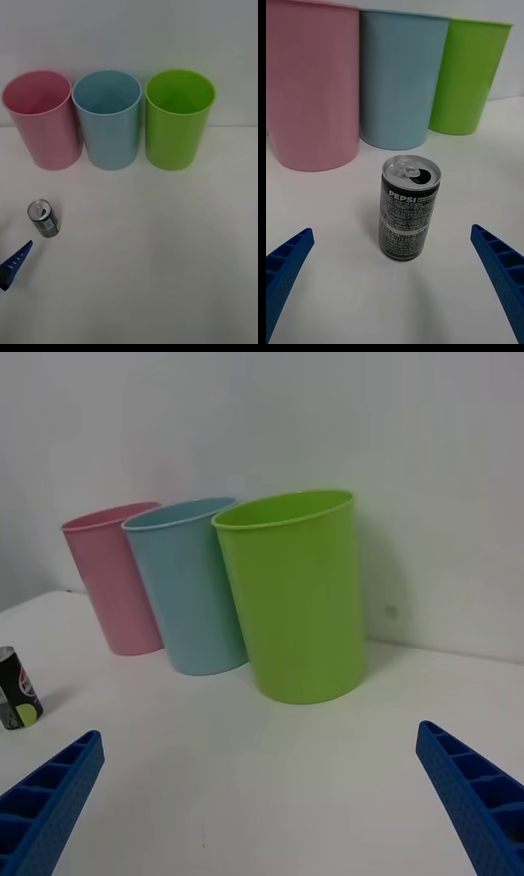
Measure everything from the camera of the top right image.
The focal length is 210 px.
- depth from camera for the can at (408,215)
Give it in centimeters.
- Around 18.3 cm.
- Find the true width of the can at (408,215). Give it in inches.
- 2.0 in wide.
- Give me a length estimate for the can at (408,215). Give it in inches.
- Estimated 4.4 in.
